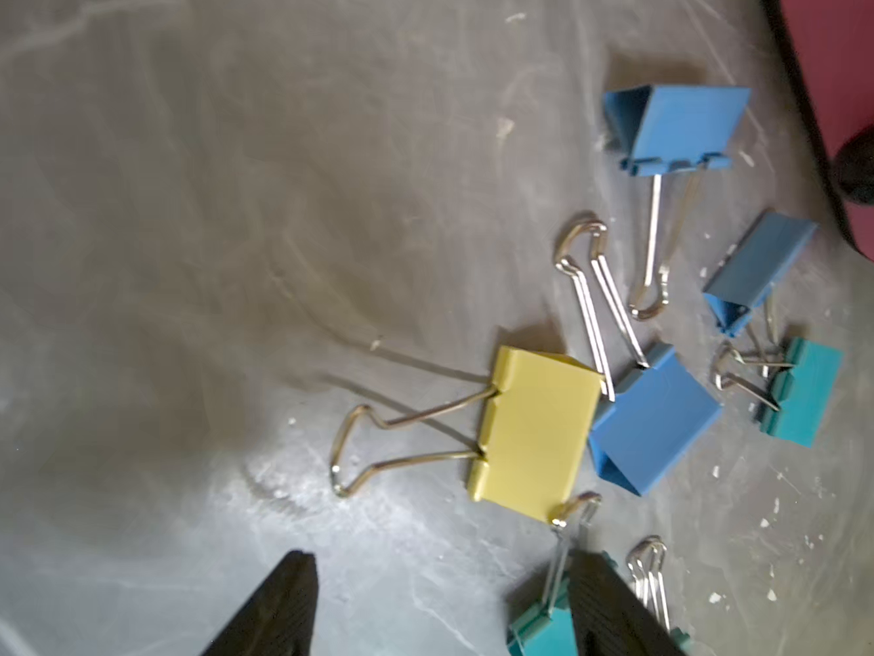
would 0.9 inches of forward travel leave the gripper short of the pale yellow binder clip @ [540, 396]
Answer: yes
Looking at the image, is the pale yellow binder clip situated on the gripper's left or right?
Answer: right
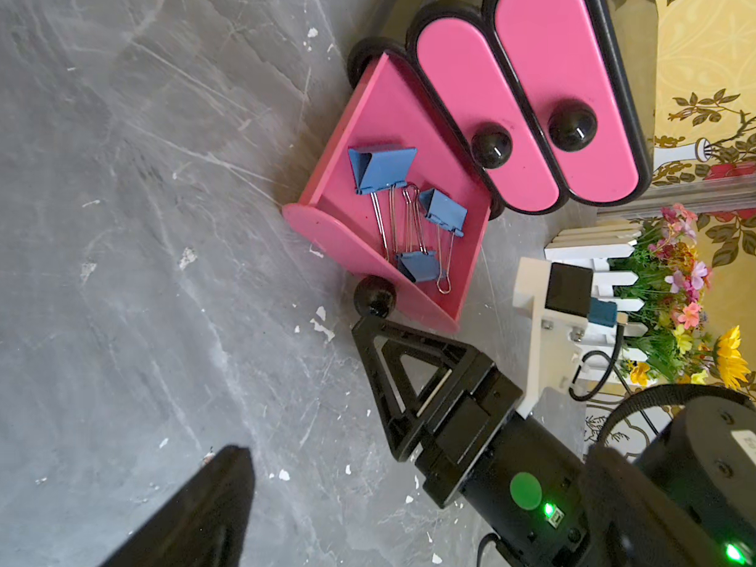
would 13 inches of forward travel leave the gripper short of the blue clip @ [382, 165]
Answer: no
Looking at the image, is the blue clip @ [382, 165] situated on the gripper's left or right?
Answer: left
